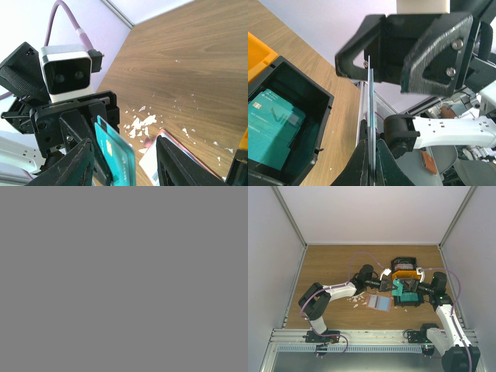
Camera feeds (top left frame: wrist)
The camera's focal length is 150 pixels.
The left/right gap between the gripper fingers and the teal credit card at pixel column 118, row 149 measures 0.2 inches left.
